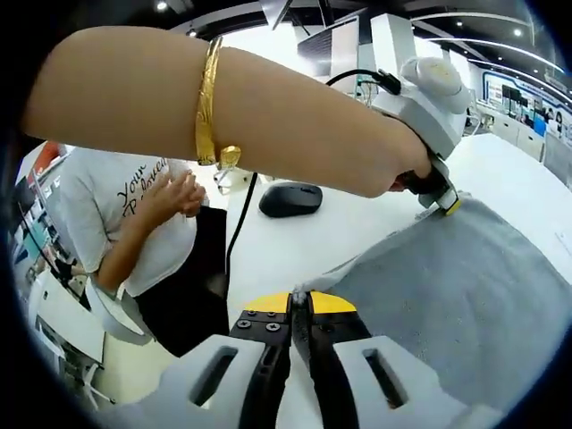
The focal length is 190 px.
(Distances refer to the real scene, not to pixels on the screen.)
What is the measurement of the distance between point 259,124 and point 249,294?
180 mm

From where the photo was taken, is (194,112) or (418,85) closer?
(194,112)

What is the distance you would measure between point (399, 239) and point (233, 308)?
0.672 feet

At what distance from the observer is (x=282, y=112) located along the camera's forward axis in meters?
0.072

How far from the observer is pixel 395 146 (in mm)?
101

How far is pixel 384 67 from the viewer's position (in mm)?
3017

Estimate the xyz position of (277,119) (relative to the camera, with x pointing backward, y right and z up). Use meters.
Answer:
(-0.073, -0.007, 0.039)

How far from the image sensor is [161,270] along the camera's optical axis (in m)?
0.385

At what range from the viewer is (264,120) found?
0.072 m

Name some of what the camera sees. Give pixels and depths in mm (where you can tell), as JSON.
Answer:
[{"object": "towel", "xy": [447, 286]}, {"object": "white shirt", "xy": [170, 254], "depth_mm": 407}, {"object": "computer mouse", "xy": [290, 198], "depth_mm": 280}, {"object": "gold bracelet", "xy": [206, 107]}]

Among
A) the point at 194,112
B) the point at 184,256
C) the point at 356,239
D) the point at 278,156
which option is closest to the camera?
the point at 194,112

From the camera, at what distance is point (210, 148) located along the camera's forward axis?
70 millimetres

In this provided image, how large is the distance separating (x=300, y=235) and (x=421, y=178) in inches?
6.55

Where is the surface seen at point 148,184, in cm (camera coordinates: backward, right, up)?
(-32.8, -32.9, 5.8)

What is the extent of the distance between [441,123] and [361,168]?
0.087m

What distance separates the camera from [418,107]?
10.3cm

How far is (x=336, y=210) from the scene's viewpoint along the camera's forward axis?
28.0 centimetres

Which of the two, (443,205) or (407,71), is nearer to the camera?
(407,71)
